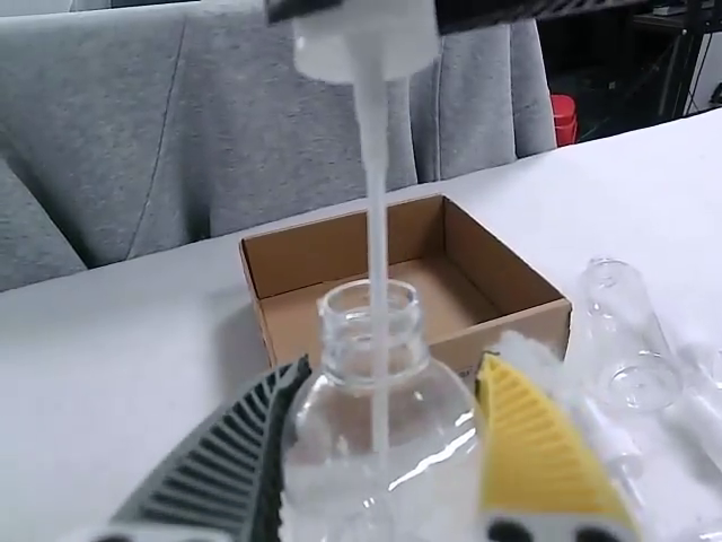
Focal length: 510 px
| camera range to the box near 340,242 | 39 cm |
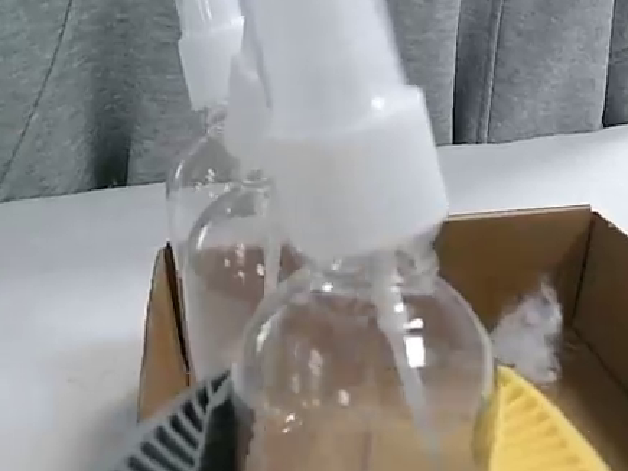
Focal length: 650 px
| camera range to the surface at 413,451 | 10 cm |
